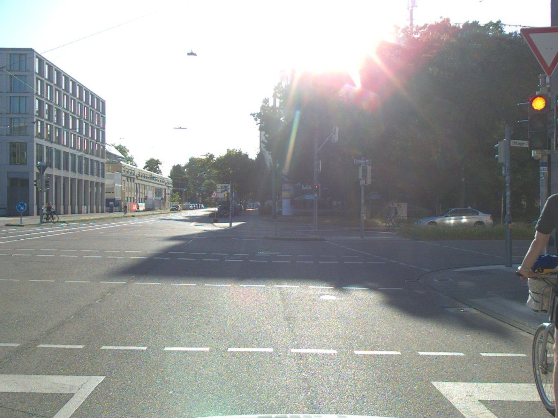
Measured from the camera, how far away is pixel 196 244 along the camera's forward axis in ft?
71.3

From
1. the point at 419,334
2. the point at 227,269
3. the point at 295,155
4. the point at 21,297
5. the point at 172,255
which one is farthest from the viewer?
the point at 295,155

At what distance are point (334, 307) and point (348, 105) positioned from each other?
46677 millimetres

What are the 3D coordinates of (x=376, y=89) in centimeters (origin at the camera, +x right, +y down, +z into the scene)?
(742, -870, 4308)

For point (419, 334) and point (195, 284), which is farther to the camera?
point (195, 284)

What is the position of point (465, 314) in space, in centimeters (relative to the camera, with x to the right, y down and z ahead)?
(288, 155, 873)

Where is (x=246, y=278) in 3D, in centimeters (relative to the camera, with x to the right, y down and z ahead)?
(-72, 146, 1248)

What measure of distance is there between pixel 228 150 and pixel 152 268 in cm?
6509

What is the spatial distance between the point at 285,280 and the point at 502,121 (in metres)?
33.8

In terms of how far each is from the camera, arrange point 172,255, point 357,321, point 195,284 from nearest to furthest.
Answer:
1. point 357,321
2. point 195,284
3. point 172,255

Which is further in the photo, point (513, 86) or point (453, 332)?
point (513, 86)

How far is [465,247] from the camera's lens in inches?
834

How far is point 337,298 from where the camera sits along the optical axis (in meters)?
9.93

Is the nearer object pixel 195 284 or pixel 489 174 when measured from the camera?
pixel 195 284

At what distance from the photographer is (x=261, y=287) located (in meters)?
11.0

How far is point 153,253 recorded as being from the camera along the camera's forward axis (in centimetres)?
1762

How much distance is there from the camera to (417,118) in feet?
137

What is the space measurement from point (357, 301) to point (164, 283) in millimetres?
3974

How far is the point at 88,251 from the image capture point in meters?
18.0

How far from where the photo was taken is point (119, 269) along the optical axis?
530 inches

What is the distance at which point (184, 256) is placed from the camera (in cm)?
1692

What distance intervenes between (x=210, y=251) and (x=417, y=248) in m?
7.45

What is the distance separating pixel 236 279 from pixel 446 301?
4430mm
